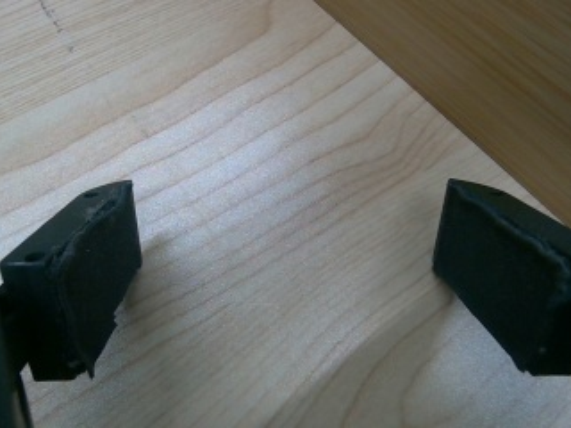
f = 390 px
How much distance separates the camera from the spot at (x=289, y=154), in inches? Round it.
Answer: 4 in
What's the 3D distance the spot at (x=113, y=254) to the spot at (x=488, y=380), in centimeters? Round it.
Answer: 9 cm
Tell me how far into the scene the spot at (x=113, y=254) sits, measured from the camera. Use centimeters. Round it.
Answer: 8 cm
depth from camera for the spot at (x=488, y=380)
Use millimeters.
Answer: 92 mm
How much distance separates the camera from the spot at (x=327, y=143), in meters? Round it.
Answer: 0.12 m
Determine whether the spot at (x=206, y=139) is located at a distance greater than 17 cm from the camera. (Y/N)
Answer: N
